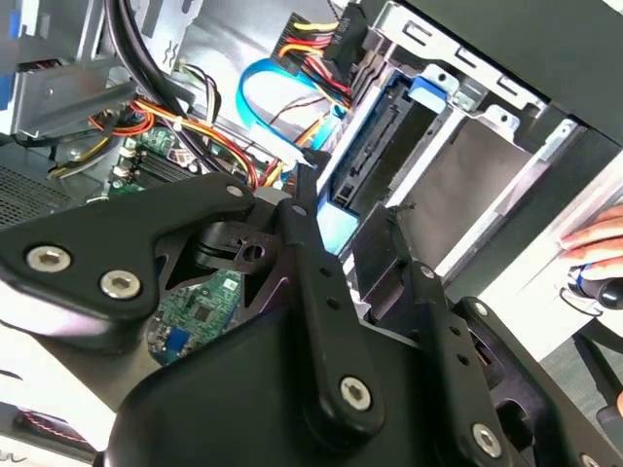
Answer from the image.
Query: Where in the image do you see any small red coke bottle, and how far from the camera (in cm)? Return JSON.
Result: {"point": null, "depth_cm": null}
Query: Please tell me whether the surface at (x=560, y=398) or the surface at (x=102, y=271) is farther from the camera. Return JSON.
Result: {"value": "surface at (x=560, y=398)"}
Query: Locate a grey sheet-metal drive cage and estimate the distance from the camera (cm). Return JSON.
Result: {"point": [482, 175], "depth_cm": 24.1}
